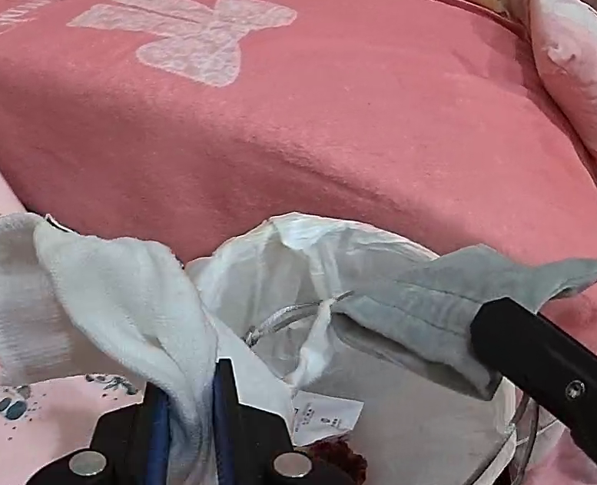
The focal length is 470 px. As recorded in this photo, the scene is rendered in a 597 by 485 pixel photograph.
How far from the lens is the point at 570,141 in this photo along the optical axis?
23.97 inches

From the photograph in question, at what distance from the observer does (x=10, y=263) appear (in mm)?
98

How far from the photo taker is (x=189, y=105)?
404 mm

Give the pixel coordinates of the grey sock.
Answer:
(454,300)

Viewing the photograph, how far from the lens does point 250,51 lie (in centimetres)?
48.8

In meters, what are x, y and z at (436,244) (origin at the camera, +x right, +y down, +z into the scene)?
(0.125, 0.002, 0.416)

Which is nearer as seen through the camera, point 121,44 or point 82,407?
point 82,407

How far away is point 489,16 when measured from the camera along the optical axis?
0.850 m

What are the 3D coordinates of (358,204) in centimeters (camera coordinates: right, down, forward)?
(5.4, -3.4, 41.8)

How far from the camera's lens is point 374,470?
43.2 centimetres

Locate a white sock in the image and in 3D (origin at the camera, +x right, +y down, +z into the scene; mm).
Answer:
(101, 311), at (-41, 15, 93)

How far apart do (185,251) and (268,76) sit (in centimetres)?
20.1

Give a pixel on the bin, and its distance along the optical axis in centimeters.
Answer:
(339,257), 39.1 centimeters

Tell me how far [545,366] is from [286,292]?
0.984 ft

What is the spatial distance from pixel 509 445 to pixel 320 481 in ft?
0.878

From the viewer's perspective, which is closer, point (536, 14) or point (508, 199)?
point (508, 199)

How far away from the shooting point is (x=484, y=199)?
1.403 feet

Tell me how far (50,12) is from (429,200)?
18.44 inches

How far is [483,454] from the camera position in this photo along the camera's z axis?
29.6 cm

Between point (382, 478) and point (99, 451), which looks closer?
point (99, 451)
